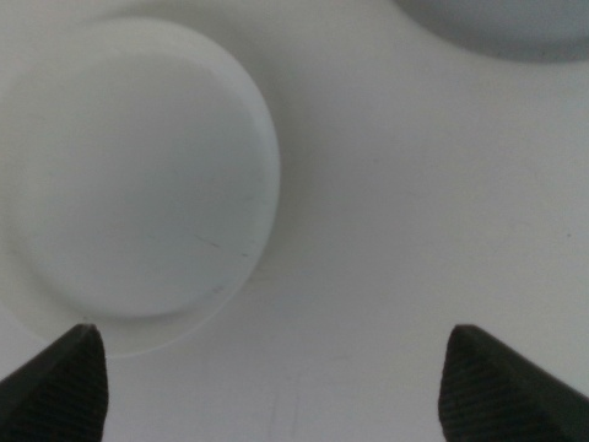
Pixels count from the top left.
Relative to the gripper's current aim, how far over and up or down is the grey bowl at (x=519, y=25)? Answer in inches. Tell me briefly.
Jog 5.2 in right and 2.7 in up.
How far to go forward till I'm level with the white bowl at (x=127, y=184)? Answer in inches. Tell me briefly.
Approximately 8.1 in.
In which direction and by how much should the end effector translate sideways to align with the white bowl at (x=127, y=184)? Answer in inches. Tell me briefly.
My estimate is 2.9 in left.
